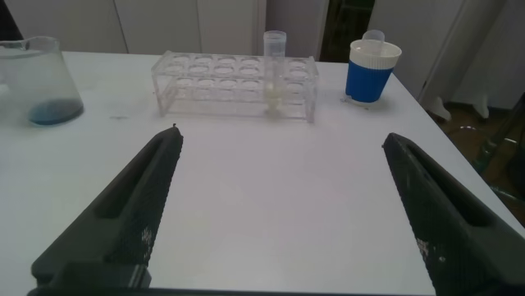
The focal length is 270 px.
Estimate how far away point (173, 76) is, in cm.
38.5
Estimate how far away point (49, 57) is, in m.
0.344
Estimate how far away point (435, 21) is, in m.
1.343
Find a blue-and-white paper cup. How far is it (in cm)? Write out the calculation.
Location: (371, 66)
Edge pixels: (348, 69), (390, 73)
Span in pixels = √((390 − 348)² + (73 − 69)²) = 42 px
Physical span ≈ 6.4 cm
Distance from the camera = focal length × physical span / span in pixels = 270 × 6.4 / 42 = 41.1 cm
